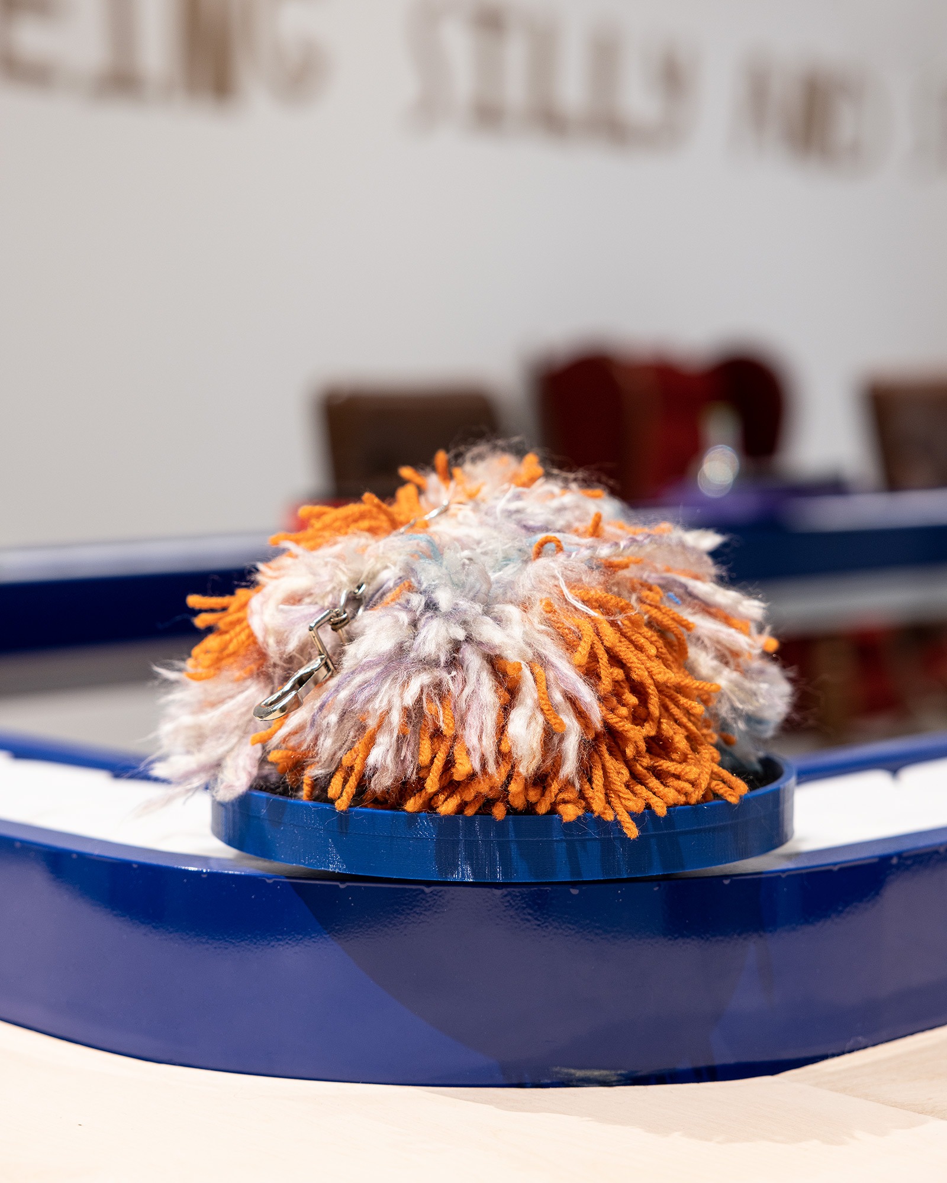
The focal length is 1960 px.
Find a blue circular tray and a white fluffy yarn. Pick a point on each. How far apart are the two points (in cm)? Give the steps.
Blue circular tray: at (504, 837), depth ≈ 47.3 cm
White fluffy yarn: at (464, 642), depth ≈ 48.1 cm
Offset across the image ≈ 4.8 cm
Depth offset = 48.1 - 47.3 = 0.8 cm
Straight-line distance = sqrt(offset across the image^2 + depth offset^2) = sqrt(4.8^2 + 0.8^2) = 4.9 cm
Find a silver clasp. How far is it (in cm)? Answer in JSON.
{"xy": [317, 663], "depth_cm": 48.6}
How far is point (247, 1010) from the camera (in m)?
0.499
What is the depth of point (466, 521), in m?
0.515
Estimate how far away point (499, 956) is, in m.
0.488
